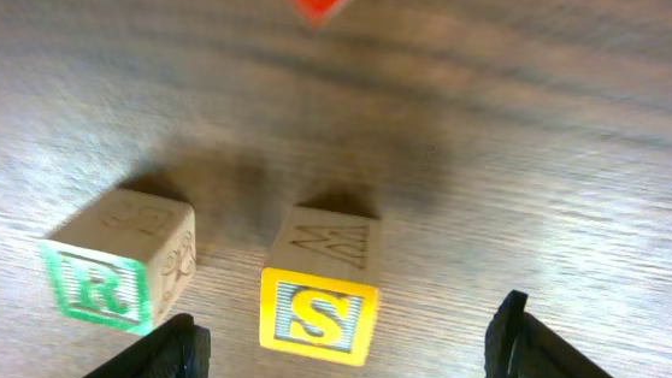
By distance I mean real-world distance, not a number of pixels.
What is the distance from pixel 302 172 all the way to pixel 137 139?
51 mm

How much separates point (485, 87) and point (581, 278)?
6.7 cm

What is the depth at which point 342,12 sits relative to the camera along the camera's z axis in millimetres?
93

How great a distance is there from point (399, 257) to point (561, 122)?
5.8cm

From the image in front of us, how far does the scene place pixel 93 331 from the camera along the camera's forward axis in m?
0.160

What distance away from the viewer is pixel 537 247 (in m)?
0.115

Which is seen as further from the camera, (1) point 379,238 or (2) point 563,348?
(1) point 379,238

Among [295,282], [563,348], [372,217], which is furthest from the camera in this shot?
[372,217]

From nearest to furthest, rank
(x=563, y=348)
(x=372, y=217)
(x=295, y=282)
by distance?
(x=563, y=348)
(x=295, y=282)
(x=372, y=217)

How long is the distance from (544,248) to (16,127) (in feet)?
0.543

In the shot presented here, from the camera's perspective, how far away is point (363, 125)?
105 millimetres

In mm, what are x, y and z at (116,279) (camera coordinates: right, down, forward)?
(-58, 24, 101)

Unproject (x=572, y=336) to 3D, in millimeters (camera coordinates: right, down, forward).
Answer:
(78, 48, 128)

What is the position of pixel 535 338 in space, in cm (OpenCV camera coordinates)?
(3.7, 2.8, 7.3)

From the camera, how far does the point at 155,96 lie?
10.9cm

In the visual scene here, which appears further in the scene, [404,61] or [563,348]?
[404,61]

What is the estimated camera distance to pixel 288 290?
0.306 ft

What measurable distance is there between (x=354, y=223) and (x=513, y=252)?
1.90 inches

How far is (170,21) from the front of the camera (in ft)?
0.325

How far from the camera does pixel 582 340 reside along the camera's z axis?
128 mm

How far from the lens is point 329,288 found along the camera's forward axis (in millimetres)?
92

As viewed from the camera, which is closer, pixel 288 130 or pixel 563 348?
pixel 563 348

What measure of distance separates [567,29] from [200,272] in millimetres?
129
